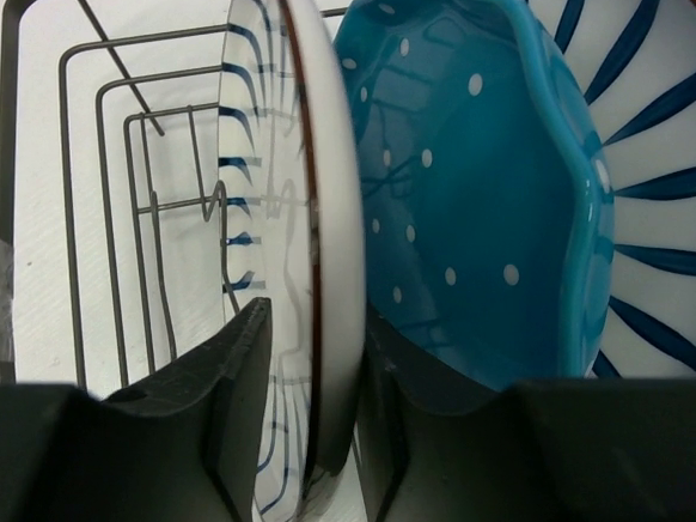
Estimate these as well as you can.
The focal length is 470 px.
- Estimate how far the plate at 317,272 sits to the left or right of the gripper tips. Report lengths in cm.
= right by 0.2
